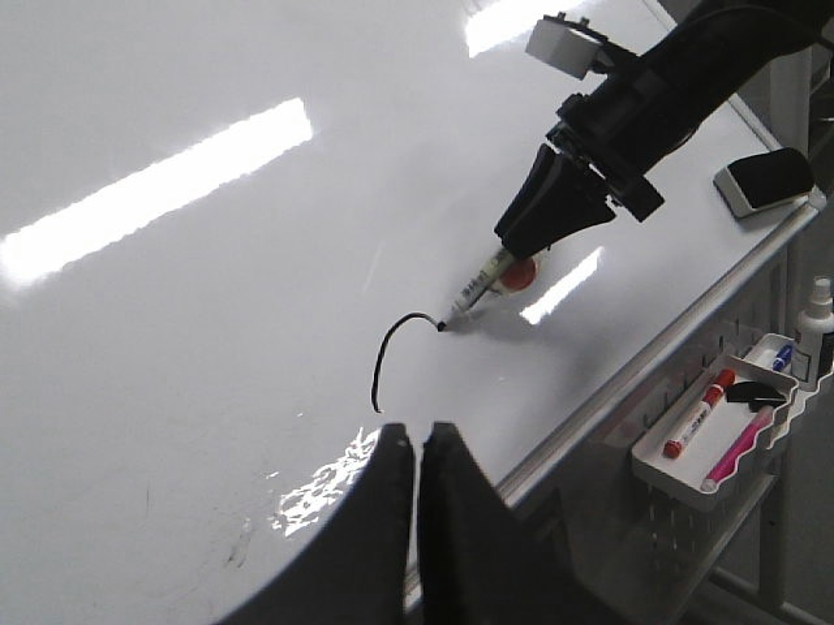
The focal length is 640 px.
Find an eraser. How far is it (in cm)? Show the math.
Pixel: (769, 180)
Edge pixels: (755, 155), (773, 208)
Span in pixels = sqrt((773 - 755)^2 + (208 - 155)^2) = 56 px
Actual span: about 5.8 cm
Depth = focal length * actual span / span in pixels = 640 * 5.8 / 56 = 66.3 cm
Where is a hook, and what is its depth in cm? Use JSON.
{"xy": [386, 341], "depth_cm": 45.2}
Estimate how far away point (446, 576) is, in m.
0.073
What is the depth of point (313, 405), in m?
0.416
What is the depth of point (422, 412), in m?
0.444
